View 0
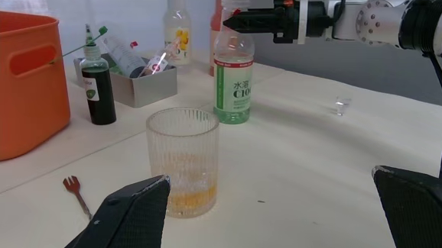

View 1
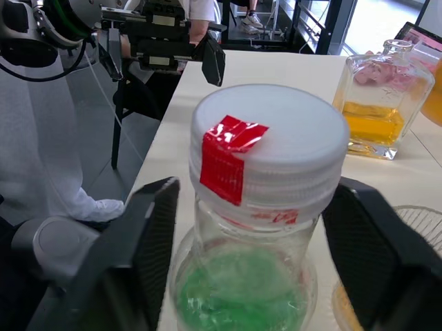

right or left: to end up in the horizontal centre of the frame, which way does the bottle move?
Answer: left
